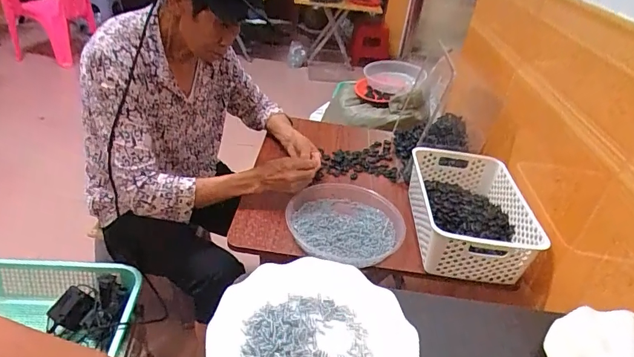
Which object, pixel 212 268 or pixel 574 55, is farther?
pixel 212 268

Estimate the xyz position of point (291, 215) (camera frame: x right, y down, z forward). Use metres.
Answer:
(-0.052, 0.076, 0.892)

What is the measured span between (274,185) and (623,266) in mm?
615

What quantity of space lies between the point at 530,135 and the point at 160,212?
0.809 metres

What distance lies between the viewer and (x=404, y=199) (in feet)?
3.264

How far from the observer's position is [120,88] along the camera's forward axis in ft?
2.794

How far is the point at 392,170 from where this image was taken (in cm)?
109.5

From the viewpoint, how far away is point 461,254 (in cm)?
75.3

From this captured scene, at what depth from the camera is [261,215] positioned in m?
0.919

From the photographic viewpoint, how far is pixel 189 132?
1073mm

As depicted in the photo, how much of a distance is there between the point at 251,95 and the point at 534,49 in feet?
2.326

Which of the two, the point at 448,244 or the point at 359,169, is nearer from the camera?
the point at 448,244

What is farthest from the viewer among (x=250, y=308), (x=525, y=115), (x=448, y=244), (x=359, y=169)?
(x=359, y=169)

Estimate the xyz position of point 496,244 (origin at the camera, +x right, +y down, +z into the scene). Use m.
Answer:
(0.307, 0.113, 0.729)

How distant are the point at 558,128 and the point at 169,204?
2.713 ft

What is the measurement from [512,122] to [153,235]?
0.886 metres

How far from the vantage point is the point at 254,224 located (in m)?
0.892

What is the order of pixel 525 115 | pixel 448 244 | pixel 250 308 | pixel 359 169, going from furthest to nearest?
pixel 359 169, pixel 525 115, pixel 448 244, pixel 250 308

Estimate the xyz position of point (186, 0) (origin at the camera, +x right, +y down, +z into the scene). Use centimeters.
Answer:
(-26.9, -36.8, 88.3)

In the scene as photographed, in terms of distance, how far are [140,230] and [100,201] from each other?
0.118 meters

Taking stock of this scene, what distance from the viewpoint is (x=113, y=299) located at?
1.026m

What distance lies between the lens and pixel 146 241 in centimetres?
107.8
